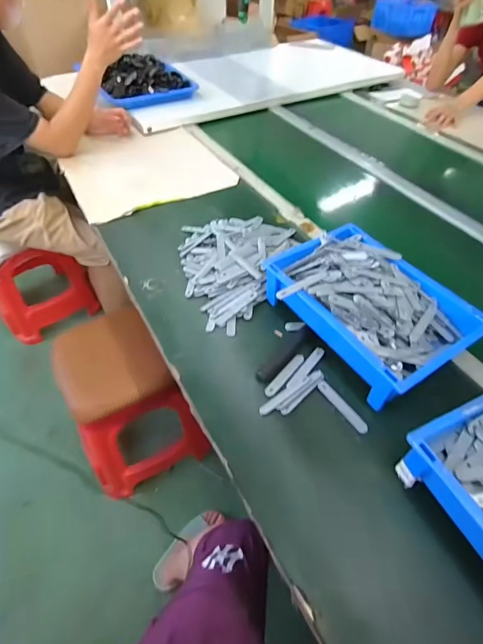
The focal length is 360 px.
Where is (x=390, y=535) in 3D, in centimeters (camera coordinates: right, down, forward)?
(17.4, 25.0, 42.1)

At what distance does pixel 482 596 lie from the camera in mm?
381

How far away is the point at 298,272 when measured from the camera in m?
0.635

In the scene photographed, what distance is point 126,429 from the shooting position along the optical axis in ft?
3.985

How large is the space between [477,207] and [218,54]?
4.625ft

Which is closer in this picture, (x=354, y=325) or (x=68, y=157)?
(x=354, y=325)

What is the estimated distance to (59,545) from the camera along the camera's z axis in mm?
1039

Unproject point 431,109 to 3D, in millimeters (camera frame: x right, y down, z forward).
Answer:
(704, -788, 1333)

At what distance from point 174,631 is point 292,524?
0.246m

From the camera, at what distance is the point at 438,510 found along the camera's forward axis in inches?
16.90

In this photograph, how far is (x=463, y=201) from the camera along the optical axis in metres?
1.764

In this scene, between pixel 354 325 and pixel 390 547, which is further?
pixel 354 325

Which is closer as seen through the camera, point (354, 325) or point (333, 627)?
point (333, 627)

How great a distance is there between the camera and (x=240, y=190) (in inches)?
36.06

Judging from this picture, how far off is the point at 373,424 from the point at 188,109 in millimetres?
1253

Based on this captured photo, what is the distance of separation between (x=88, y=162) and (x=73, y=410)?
70.2cm

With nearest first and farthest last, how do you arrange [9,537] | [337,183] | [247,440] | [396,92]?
1. [247,440]
2. [9,537]
3. [396,92]
4. [337,183]

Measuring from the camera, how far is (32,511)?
42.37 inches

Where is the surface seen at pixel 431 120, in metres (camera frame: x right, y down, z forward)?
(0.670, -0.709, 1.268)

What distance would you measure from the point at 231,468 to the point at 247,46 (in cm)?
192.7

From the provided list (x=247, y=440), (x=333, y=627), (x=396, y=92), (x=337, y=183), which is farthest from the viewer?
(x=337, y=183)

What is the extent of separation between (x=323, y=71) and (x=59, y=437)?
80.62 inches

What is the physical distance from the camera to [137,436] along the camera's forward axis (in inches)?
48.31
